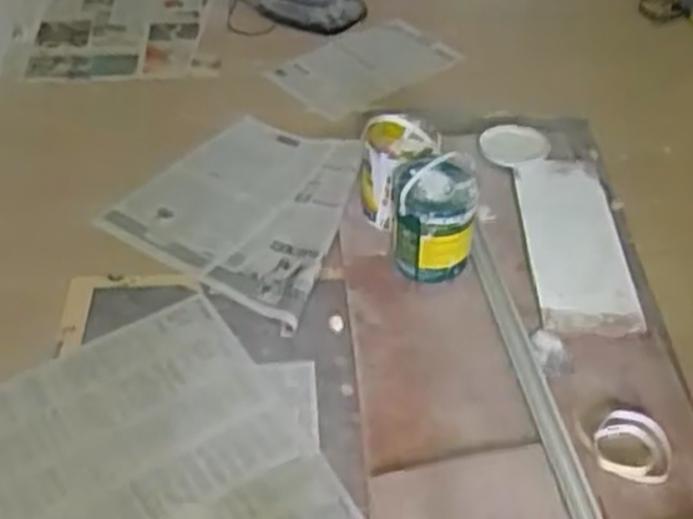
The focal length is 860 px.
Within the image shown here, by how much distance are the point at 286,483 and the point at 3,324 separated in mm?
729

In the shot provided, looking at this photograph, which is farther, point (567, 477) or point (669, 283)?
point (669, 283)

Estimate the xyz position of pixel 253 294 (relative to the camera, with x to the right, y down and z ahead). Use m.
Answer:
(-0.203, 0.076, 1.950)

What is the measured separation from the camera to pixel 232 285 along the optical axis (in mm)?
1969

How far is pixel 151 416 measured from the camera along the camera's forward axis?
5.713 ft

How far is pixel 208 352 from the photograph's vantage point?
182.1cm

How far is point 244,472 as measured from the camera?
5.399 feet

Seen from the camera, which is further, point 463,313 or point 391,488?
point 463,313

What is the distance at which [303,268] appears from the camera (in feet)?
6.391

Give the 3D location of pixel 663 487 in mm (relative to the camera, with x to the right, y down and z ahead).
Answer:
(570, 411, 1519)

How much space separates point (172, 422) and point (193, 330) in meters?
0.223

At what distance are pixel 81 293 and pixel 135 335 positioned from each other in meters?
0.199

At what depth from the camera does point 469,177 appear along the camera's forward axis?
1822 mm

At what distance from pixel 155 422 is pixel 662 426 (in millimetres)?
983

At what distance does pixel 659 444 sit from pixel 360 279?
2.426 feet

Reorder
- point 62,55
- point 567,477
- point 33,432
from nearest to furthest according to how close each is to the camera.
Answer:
point 567,477 < point 33,432 < point 62,55

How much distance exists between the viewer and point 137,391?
1.782 metres

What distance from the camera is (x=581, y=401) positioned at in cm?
172.5

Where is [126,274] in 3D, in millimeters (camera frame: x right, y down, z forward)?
(-488, 31, 1996)

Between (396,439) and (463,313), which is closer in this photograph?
(396,439)

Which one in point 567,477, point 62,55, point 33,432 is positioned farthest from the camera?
point 62,55

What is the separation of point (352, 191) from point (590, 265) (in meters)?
0.609

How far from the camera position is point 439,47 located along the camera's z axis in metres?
2.631
